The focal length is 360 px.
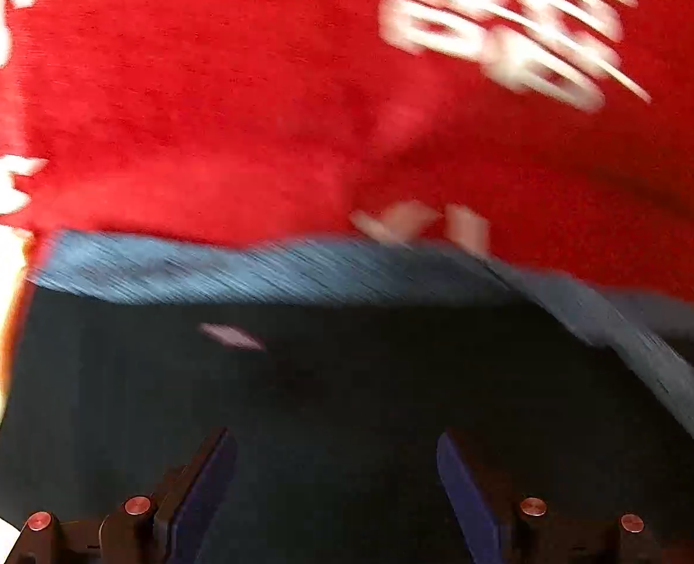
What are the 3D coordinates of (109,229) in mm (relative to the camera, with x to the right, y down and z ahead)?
(-176, -46, 230)

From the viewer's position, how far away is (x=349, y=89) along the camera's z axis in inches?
8.81

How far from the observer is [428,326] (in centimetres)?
19.5

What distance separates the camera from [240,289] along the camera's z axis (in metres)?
0.198

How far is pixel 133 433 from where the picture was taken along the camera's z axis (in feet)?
0.501

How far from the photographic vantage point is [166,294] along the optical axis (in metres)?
0.190

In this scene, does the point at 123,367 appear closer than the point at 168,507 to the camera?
No

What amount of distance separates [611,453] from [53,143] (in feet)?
1.584

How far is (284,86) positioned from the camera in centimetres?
22.1

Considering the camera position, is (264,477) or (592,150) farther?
(592,150)

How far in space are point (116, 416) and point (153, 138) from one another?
0.210 meters

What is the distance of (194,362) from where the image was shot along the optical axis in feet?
0.576

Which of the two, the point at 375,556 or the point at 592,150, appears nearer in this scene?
the point at 375,556

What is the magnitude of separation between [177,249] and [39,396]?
12.8 centimetres

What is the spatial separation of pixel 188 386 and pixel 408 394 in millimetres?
114

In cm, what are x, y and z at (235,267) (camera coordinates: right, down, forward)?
(-6.4, -0.9, 20.4)

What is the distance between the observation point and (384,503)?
151mm

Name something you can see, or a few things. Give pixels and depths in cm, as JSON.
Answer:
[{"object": "dark pants", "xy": [332, 407], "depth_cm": 17.4}]
